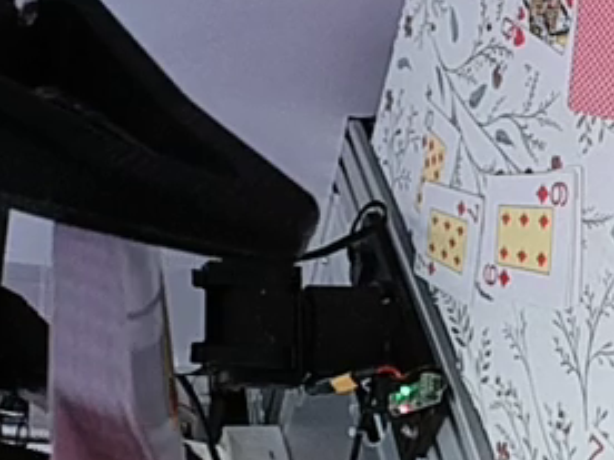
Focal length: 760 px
**So how far is the surface at (x=559, y=152) from the surface at (x=479, y=103)? [meters] Format: JSON**
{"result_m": 0.092}

**camera to the surface at (x=526, y=36) distance pls
[meters] Format: JSON**
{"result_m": 0.372}

**Give the depth of the surface at (x=510, y=430) relative to the camera. [meters] Format: JSON**
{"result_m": 0.375}

**For this image, determine the depth of the surface at (x=223, y=54). [meters] Format: JSON**
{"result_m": 0.626}

**How far does the camera sit from the surface at (x=479, y=103)? [meters] Format: JSON**
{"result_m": 0.426}

